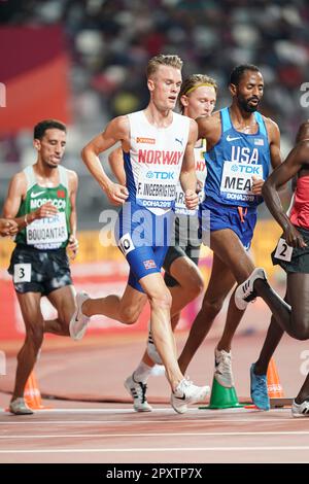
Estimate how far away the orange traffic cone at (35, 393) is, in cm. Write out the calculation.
Edges: (33, 371), (42, 409)
Physical span ≈ 36.1 cm
Span in pixels = sqrt((42 - 33)^2 + (409 - 371)^2) = 39 px
Focal length ≈ 1230 px
Depth = focal length * physical span / span in pixels = 1230 * 36.1 / 39 = 1138.5 cm
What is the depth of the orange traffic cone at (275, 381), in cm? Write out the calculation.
Edges: (271, 358), (276, 398)
Physical span ≈ 34.6 cm
Span in pixels = sqrt((276 - 271)^2 + (398 - 358)^2) = 40 px
Depth = focal length * physical span / span in pixels = 1230 * 34.6 / 40 = 1064.0 cm
